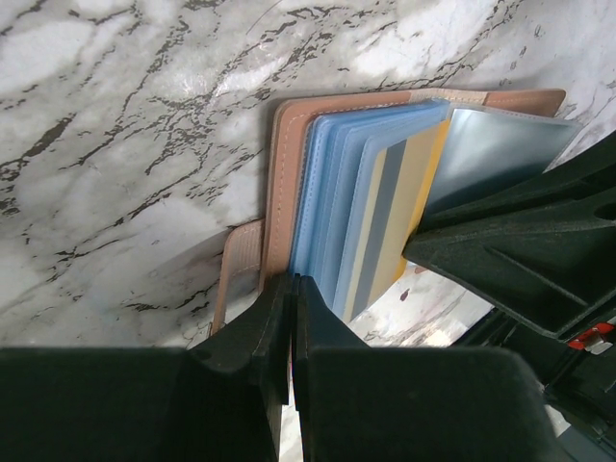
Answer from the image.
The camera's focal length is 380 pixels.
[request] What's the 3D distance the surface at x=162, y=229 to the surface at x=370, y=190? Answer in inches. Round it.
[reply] 3
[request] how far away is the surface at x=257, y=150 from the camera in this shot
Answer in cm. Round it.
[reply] 12
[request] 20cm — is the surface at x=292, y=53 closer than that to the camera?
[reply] Yes
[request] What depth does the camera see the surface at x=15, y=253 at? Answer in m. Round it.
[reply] 0.09
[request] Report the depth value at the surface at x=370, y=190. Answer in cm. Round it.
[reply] 14
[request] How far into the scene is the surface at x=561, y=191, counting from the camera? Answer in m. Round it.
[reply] 0.16
